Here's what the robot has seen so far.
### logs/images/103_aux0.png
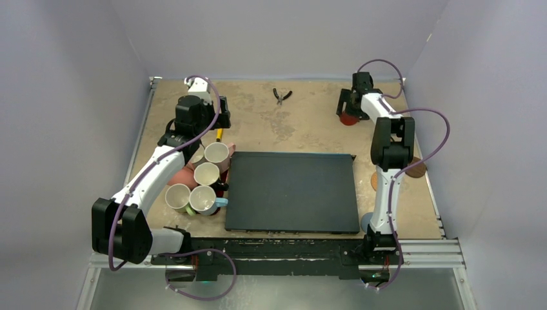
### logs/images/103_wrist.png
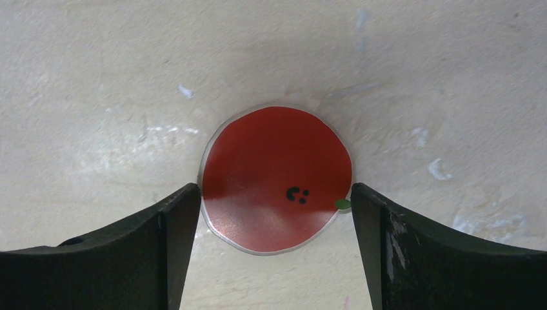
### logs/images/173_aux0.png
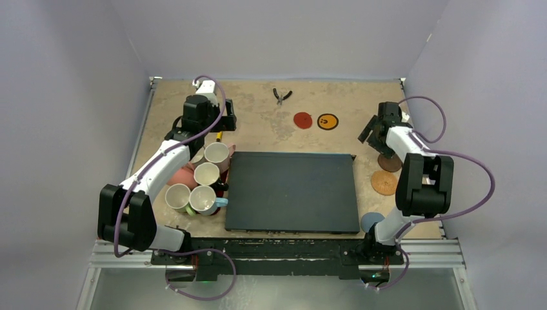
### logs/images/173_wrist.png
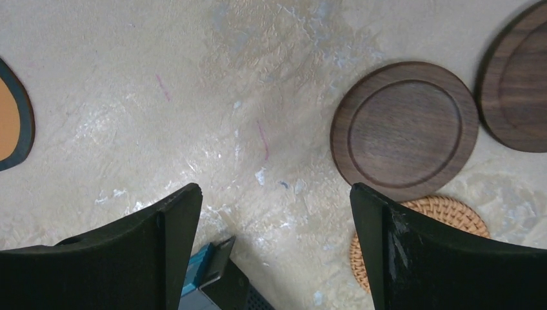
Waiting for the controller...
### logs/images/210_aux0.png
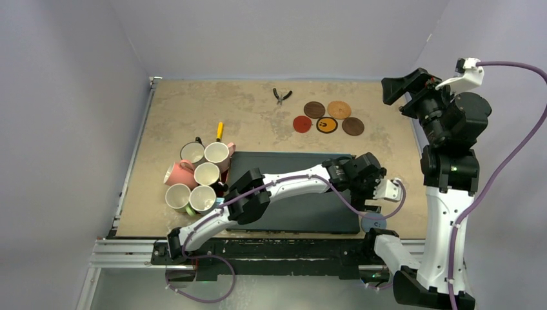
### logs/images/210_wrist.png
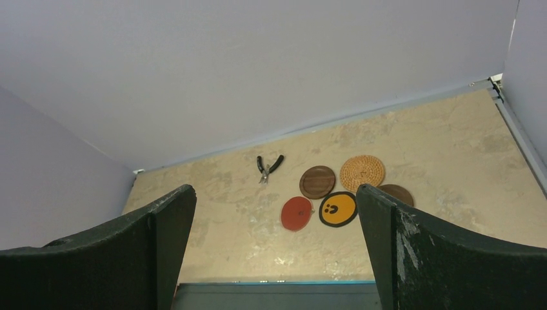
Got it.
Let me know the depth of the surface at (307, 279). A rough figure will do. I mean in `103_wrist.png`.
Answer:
about 17 cm
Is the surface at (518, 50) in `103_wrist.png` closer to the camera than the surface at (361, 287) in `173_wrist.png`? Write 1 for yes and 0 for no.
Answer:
1
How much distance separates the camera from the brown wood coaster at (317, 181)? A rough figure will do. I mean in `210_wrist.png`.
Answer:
about 67 cm
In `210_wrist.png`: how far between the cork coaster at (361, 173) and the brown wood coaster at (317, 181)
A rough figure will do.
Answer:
about 11 cm
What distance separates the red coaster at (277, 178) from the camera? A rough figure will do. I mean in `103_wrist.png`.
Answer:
about 15 cm
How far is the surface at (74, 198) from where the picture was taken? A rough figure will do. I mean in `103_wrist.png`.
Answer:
about 16 cm
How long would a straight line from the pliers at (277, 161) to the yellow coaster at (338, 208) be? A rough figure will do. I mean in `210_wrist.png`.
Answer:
about 22 cm
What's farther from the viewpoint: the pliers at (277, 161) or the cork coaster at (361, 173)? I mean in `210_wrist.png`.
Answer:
the pliers
